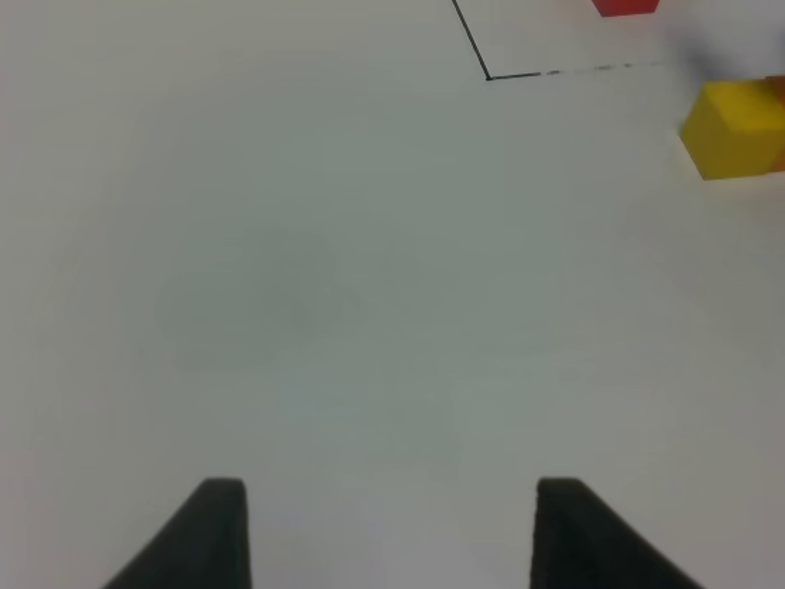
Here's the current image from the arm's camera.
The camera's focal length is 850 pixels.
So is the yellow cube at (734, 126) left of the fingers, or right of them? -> right
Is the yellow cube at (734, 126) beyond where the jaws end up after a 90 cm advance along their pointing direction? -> no
